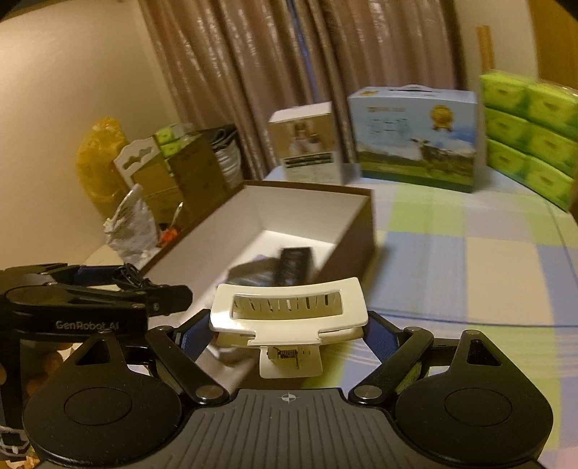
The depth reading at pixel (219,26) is 113 centimetres.
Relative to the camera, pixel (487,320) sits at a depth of 28 centimetres.
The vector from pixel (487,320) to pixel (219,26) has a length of 176 centimetres.
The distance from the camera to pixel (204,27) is 115 centimetres.
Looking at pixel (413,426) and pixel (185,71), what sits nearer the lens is pixel (413,426).
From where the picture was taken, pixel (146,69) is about 139 centimetres away.
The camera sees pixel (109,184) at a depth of 122 centimetres.
